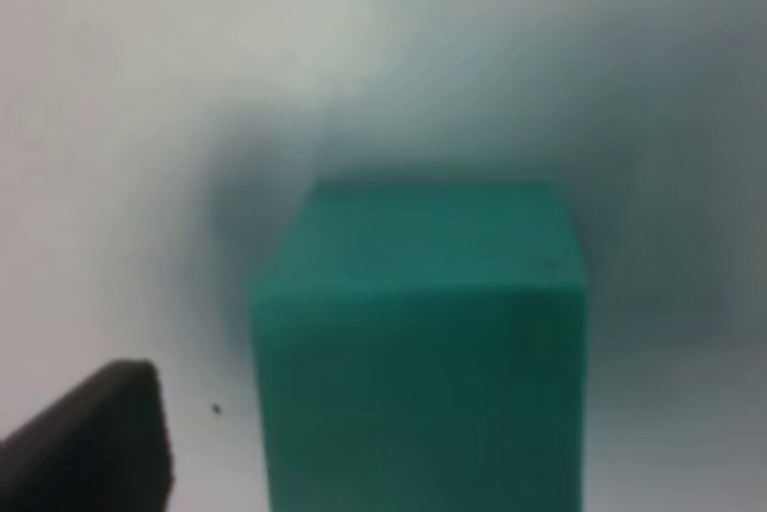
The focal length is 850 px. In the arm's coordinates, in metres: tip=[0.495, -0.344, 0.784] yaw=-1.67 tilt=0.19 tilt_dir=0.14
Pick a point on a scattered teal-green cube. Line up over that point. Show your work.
Scattered teal-green cube: at (417, 345)
Where the gripper would land: (466, 389)
Offset right in the picture ≈ -0.006 m
Offset up in the picture ≈ 0.012 m
Picture right, in the arm's axes = (cos(yaw), sin(yaw)) = (cos(-1.67), sin(-1.67)) = (-0.099, -0.995)
Picture up, in the arm's axes = (-sin(yaw), cos(yaw)) = (0.995, -0.099)
Move = offset right × picture right + offset up × picture up = -0.006 × (-0.099, -0.995) + 0.012 × (0.995, -0.099) = (0.013, 0.005) m
Goal = tip + move = (0.495, -0.344) + (0.013, 0.005) = (0.508, -0.339) m
Length of the move = √(0.013² + 0.005²) = 0.014 m
Lined up already (within 0.02 m)? 0.014 < 0.02, so yes
